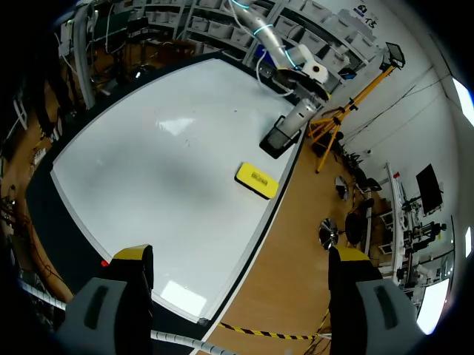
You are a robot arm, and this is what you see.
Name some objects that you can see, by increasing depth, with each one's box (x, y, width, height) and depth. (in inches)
1. white desk: [51, 59, 247, 263], 12.9 in
2. yellow whiteboard eraser: [235, 162, 43, 38], 15.1 in
3. yellow tripod: [308, 65, 91, 108], 69.8 in

